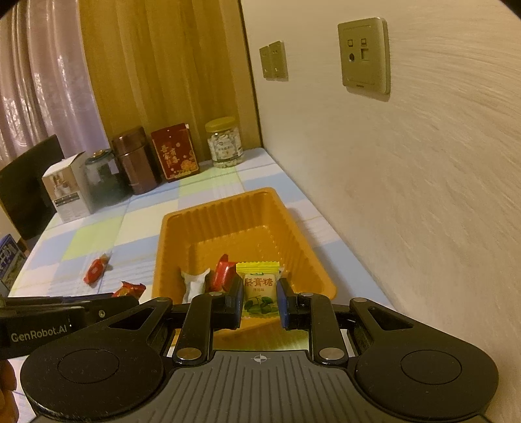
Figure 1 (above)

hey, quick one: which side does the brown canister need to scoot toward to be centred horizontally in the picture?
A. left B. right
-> B
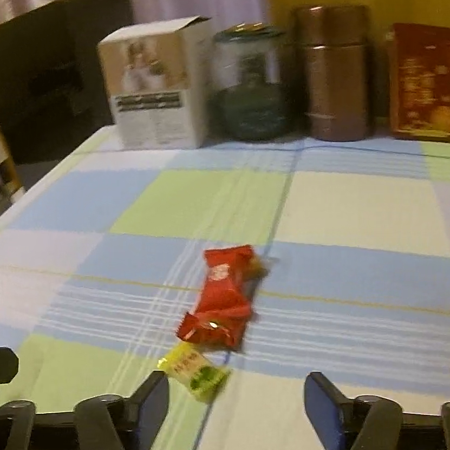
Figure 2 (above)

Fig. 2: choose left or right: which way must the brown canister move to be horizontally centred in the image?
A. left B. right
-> A
